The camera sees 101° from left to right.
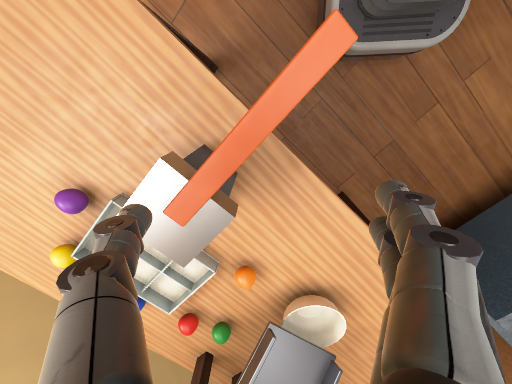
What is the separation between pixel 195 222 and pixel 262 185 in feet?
0.54

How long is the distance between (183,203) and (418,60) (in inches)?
52.28

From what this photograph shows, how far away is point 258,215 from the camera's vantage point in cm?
38.2

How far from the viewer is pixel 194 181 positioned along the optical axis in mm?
196

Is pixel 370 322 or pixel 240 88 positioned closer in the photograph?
pixel 370 322

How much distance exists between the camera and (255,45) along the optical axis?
100.4 centimetres

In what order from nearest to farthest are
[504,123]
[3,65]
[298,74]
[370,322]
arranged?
[298,74]
[3,65]
[370,322]
[504,123]

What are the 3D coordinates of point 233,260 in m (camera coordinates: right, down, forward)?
(-0.045, 0.137, 0.424)

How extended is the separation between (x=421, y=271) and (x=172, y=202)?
0.20m

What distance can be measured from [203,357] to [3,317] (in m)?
0.98

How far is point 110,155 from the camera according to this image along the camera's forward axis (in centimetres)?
34.7

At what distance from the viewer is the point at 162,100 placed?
0.31 meters

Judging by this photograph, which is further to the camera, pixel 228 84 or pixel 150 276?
pixel 228 84

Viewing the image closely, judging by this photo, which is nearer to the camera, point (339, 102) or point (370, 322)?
point (370, 322)

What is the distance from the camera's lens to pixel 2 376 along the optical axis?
777 mm

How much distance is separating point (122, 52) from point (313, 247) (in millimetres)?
433

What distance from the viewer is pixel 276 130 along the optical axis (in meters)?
1.15

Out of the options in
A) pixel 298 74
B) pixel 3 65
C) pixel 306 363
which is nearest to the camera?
pixel 298 74

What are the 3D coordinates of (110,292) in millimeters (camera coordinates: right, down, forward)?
(-44, 31, 65)

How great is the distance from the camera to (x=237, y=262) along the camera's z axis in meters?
0.42

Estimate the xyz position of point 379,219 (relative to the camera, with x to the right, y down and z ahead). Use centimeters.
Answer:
(7.3, 1.6, 12.4)

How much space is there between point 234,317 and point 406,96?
126.1 centimetres

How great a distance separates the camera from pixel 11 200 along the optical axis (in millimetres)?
386
